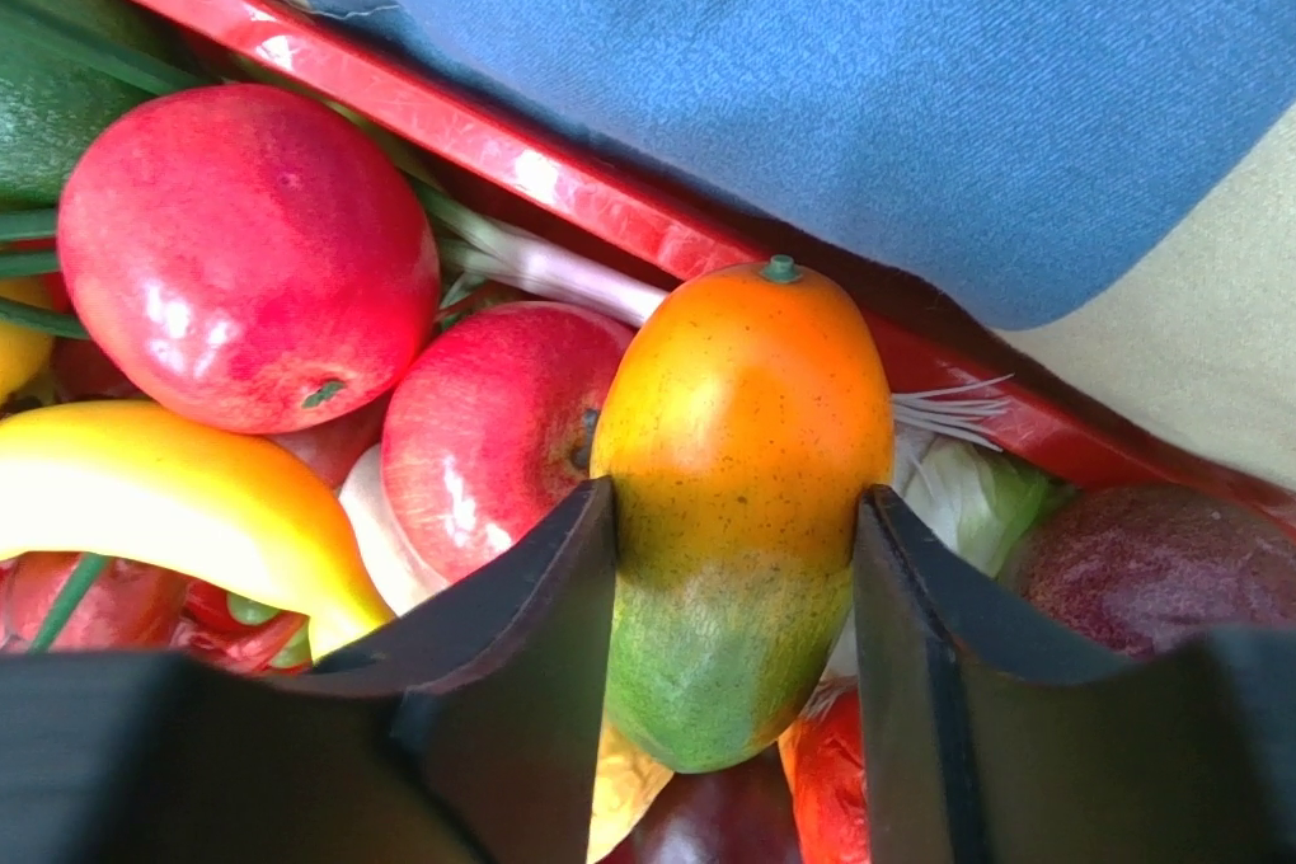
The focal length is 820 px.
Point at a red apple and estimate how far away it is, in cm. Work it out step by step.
Pixel: (505, 385)
Endpoints: (395, 517), (607, 318)
Size in pixels = sqrt((607 - 395)**2 + (517 - 318)**2) = 291 px
Real size ~ 6.9 cm
Distance = focal length * real size / size in pixels = 820 * 6.9 / 291 = 19.4 cm
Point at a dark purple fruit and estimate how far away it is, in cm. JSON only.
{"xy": [1154, 563], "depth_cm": 15.6}
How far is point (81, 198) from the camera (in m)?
0.171
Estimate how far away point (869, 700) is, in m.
0.115
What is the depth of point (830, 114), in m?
0.110
